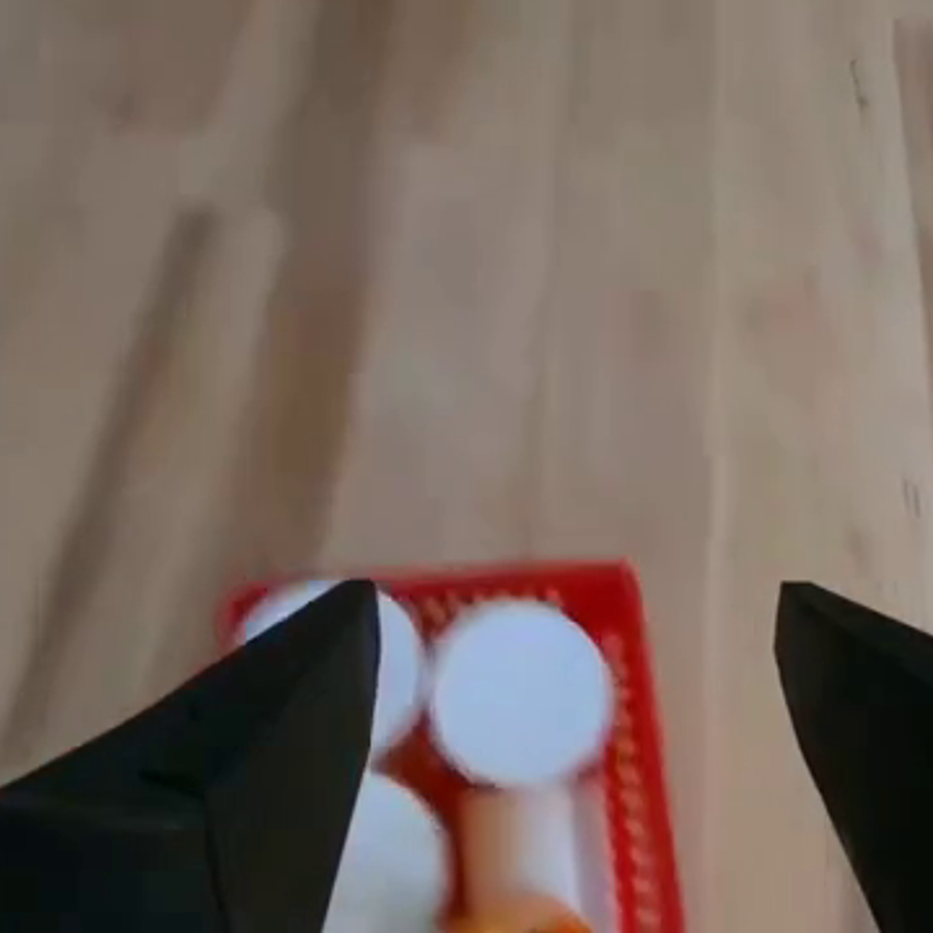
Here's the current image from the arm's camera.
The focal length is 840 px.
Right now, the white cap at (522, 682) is ten centimetres from the gripper tips.
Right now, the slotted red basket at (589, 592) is twelve centimetres from the gripper tips.
